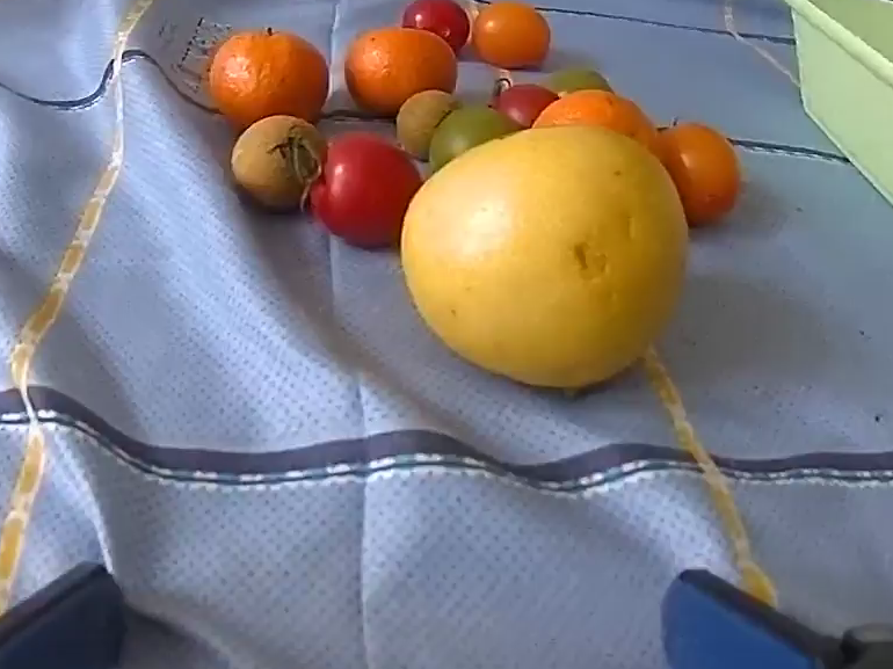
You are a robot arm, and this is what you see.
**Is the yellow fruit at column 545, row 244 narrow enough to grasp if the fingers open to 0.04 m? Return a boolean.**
False

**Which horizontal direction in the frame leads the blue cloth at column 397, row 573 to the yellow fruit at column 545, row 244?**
Right

